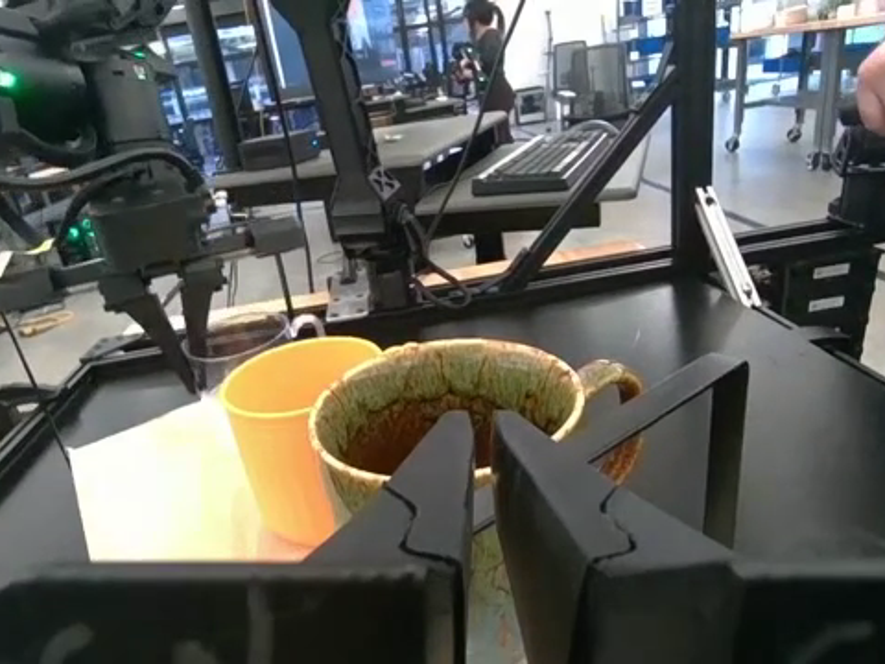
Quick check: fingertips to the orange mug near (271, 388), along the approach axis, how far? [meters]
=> Approx. 0.211 meters
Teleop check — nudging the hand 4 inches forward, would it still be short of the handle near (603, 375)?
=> Yes
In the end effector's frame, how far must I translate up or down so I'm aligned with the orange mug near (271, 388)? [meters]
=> Down: 0.087 meters
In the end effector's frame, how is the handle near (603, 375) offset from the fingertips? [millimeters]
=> Right: 63 millimeters; down: 45 millimeters; forward: 133 millimeters
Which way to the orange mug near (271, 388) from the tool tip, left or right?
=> Left
